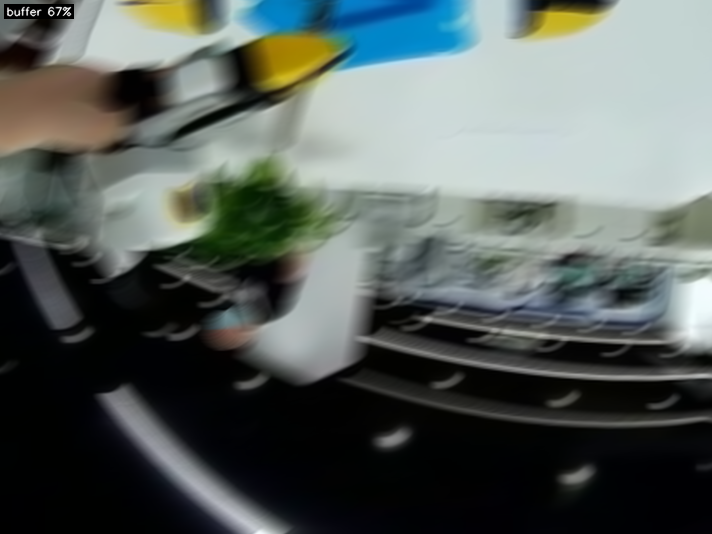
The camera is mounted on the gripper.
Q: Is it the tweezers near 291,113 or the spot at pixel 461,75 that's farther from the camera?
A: spot at pixel 461,75
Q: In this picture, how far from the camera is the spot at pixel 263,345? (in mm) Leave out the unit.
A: 3732
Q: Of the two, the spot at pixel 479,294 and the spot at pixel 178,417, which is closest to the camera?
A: spot at pixel 178,417
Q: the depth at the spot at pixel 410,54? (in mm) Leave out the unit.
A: 262
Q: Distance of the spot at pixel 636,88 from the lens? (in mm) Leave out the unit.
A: 277
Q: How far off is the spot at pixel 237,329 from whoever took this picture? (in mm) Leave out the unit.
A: 1766
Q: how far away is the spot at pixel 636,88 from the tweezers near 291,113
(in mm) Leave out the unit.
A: 414
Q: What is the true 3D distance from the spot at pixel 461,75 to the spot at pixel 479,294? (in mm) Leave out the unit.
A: 5167
